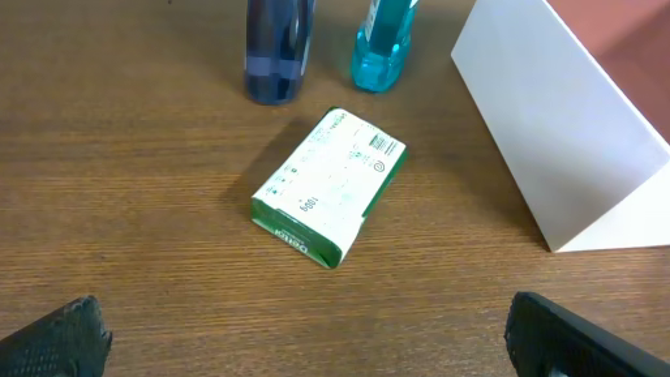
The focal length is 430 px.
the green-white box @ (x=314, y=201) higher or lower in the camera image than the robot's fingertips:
Higher.
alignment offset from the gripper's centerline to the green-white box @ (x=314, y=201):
Right 0.002 meters and down 0.043 meters.
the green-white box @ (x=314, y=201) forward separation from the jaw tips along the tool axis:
0.124 meters.
